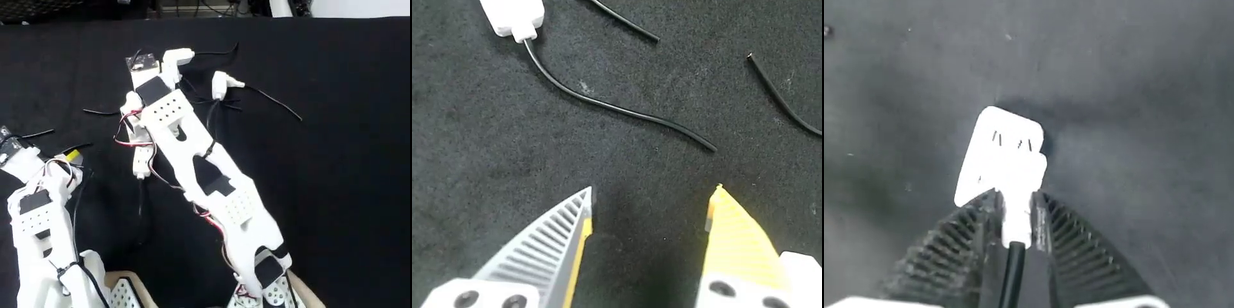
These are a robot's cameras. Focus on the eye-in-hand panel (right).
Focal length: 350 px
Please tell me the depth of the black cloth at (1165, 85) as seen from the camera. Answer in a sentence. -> The black cloth at (1165, 85) sits about 160 mm away.
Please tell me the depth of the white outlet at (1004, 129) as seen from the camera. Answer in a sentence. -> The white outlet at (1004, 129) sits about 161 mm away.
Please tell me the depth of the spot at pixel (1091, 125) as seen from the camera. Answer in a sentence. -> The spot at pixel (1091, 125) sits about 171 mm away.
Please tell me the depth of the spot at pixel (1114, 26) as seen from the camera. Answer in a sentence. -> The spot at pixel (1114, 26) sits about 153 mm away.
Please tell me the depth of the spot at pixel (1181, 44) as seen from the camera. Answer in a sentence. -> The spot at pixel (1181, 44) sits about 153 mm away.
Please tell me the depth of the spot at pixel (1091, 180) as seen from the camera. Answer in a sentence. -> The spot at pixel (1091, 180) sits about 182 mm away.
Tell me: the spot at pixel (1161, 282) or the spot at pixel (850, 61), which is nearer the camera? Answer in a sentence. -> Pretty sure it's the spot at pixel (850, 61).
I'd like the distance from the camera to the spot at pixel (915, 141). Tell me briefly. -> Around 186 mm.
